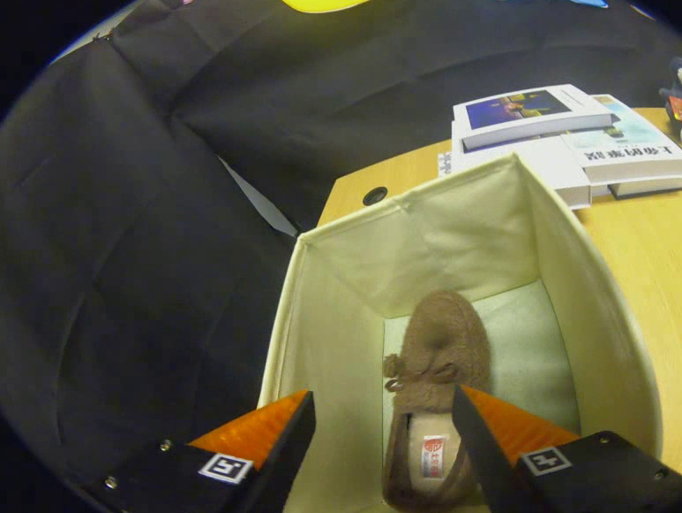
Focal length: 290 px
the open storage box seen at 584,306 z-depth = 12 cm.
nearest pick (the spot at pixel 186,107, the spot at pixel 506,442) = The spot at pixel 506,442.
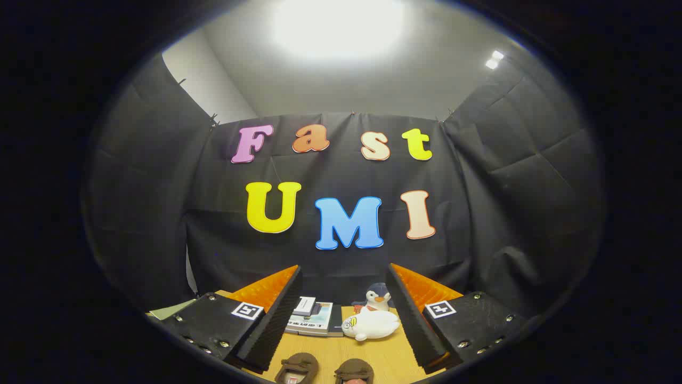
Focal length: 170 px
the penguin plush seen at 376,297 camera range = 53 cm.
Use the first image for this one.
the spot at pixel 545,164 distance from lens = 25 cm.
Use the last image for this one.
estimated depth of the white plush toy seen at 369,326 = 41 cm.
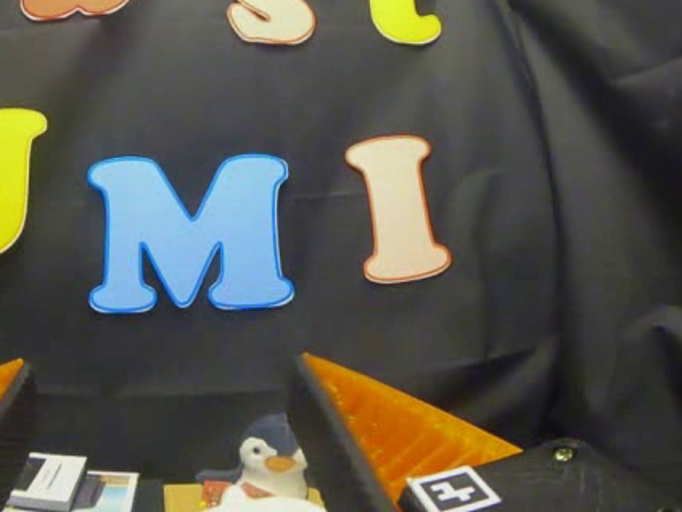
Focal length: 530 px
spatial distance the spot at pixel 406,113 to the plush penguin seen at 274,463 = 73 cm.
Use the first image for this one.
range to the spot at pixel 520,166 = 16 cm.
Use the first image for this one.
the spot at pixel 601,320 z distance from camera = 10 cm.
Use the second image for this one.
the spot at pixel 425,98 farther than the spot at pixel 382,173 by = 109 cm.
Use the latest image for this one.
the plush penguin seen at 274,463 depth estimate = 62 cm.
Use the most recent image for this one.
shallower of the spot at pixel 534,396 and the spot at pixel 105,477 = The spot at pixel 105,477.
